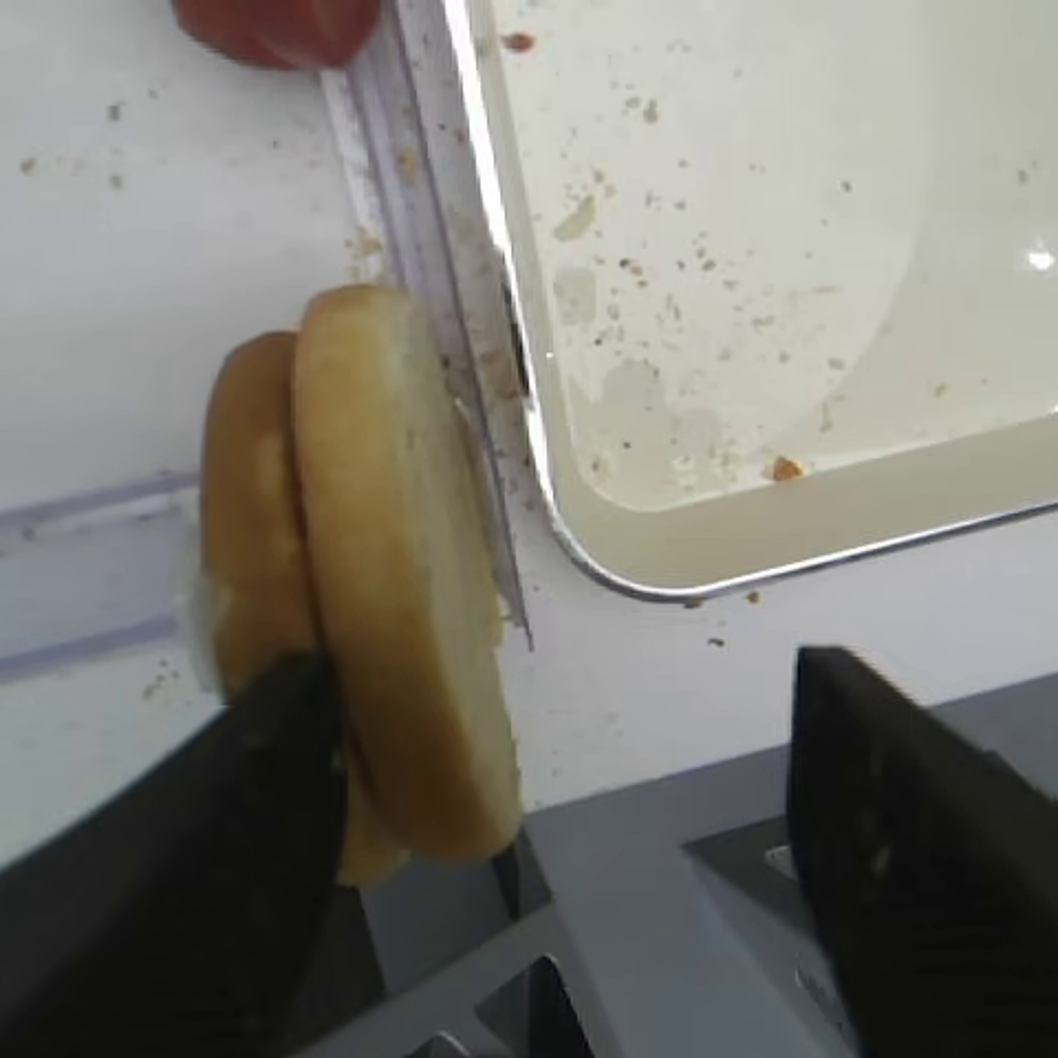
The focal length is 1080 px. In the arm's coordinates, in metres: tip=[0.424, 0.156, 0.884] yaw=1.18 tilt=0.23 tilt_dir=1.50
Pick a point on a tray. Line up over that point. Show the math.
Tray: at (876, 274)
Where the gripper would land: (478, 522)
Gap right in the image ≈ 0.090 m
Gap up in the image ≈ 0.035 m
Image right, in the arm's axes = (cos(yaw), sin(yaw)) = (cos(1.18), sin(1.18)) = (0.381, 0.925)
Image up, in the arm's axes = (-sin(yaw), cos(yaw)) = (-0.925, 0.381)
Move = gap right * image right + gap up * image up = 0.090 * (0.381, 0.925) + 0.035 * (-0.925, 0.381) = (0.002, 0.097) m
Goal = tip + move = (0.424, 0.156) + (0.002, 0.097) = (0.426, 0.253) m
Length of the move = sqrt(0.002^2 + 0.097^2) = 0.097 m
Lined up to begin with (within 0.02 m)? 0.097 >= 0.02, so no
